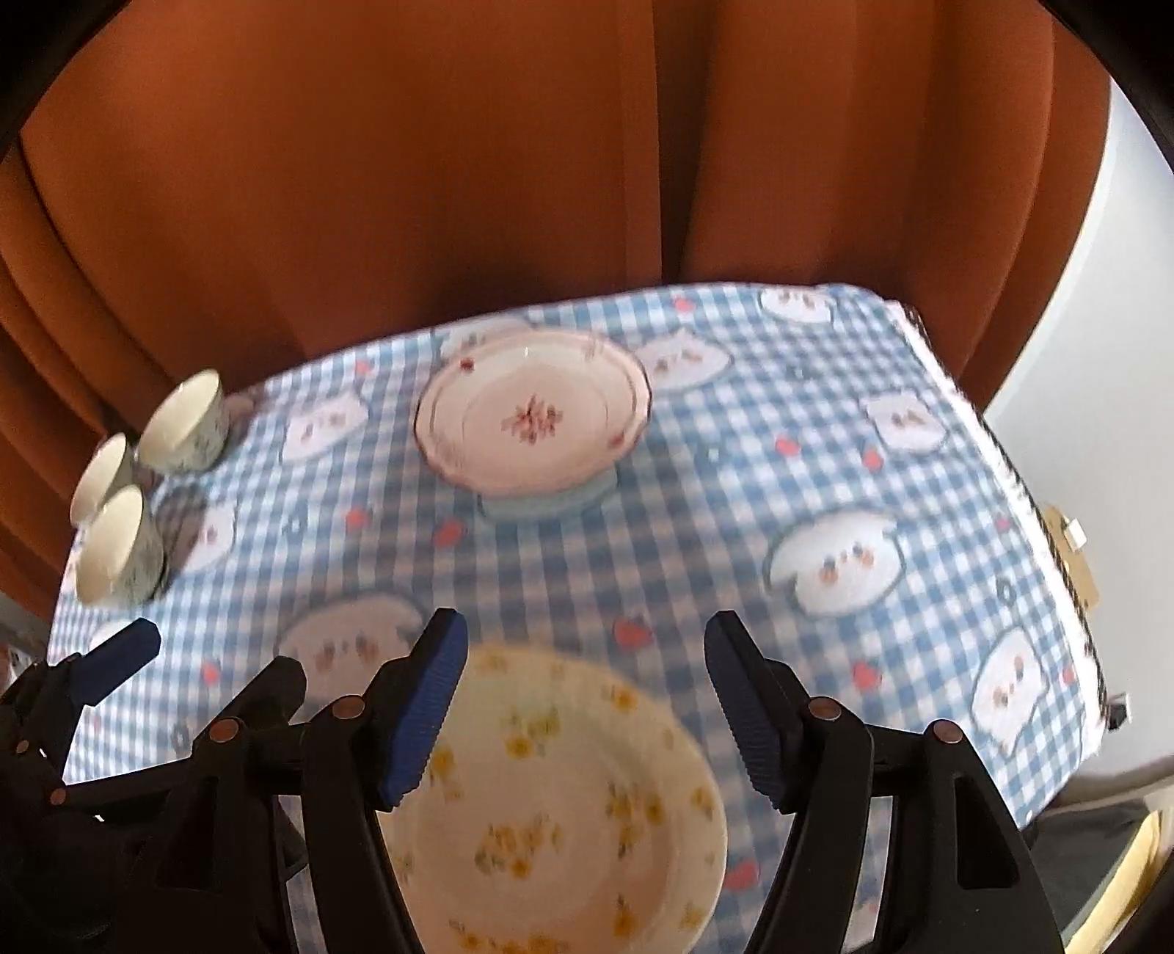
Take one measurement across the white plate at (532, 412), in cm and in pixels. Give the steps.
Physical span ~ 17.4 cm
Opposite edges: (414, 423), (650, 402)
Span in pixels = sqrt((650 - 414)**2 + (423 - 402)**2) = 237 px
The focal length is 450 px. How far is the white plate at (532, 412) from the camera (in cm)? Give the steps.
Distance = focal length * physical span / span in pixels = 450 * 17.4 / 237 = 33.0 cm
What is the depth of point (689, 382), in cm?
37.2
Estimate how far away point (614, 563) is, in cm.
28.5
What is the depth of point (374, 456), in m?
0.35
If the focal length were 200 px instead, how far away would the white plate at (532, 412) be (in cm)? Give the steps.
Distance = focal length * physical span / span in pixels = 200 * 17.4 / 237 = 14.7 cm
